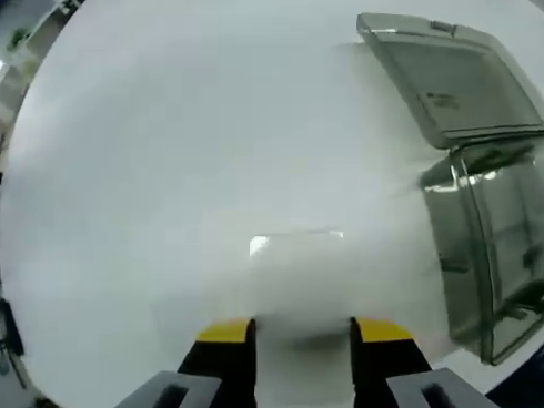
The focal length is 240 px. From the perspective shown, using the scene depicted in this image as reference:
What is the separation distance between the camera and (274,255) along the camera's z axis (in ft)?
0.42

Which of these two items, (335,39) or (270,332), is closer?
(270,332)

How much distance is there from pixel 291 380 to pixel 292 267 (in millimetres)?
73

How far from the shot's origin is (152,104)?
16.4cm

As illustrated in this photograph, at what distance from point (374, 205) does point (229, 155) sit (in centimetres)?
9.2

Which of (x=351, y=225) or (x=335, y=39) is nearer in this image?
(x=351, y=225)

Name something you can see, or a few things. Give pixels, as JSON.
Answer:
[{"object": "box", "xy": [506, 250]}, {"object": "blurred clear divider", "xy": [298, 277]}]

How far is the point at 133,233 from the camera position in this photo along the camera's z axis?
0.476ft

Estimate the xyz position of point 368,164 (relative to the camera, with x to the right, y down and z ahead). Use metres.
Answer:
(0.056, -0.024, 0.131)

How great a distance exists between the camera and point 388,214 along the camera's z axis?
124 millimetres

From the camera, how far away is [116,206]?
0.15m

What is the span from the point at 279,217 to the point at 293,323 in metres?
0.06

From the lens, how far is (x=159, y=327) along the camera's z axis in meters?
0.13

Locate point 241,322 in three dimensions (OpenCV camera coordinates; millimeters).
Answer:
(-16, 57, 104)

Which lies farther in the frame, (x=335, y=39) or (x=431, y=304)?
(x=335, y=39)

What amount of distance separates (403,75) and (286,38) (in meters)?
0.10

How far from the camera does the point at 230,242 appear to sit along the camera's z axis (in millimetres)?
134

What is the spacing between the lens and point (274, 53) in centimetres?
15.6
